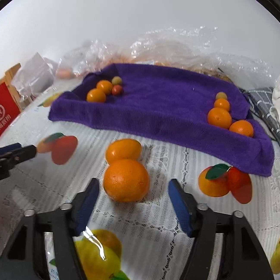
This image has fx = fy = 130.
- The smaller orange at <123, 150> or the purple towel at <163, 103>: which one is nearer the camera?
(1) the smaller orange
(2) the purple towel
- 1
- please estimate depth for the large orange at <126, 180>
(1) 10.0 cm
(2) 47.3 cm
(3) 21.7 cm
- 1
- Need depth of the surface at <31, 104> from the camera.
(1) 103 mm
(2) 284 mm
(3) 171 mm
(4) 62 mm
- 2
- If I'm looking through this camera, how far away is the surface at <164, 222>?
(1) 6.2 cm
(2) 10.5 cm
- 2
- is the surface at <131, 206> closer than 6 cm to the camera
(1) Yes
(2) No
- 2
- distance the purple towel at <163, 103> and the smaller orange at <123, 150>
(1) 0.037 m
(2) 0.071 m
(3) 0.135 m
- 3
